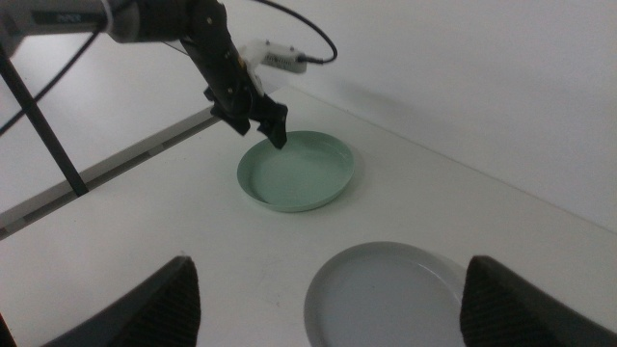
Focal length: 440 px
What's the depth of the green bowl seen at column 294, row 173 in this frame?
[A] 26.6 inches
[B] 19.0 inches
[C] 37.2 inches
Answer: [A]
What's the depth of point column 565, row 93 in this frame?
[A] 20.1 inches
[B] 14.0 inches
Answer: [A]
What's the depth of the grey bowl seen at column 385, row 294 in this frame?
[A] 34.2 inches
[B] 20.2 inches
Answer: [B]
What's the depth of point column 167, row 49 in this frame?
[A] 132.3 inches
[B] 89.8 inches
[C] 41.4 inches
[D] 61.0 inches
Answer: [C]
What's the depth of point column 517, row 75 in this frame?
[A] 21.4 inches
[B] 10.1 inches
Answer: [A]
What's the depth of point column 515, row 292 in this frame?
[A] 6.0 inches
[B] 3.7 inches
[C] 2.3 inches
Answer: [B]
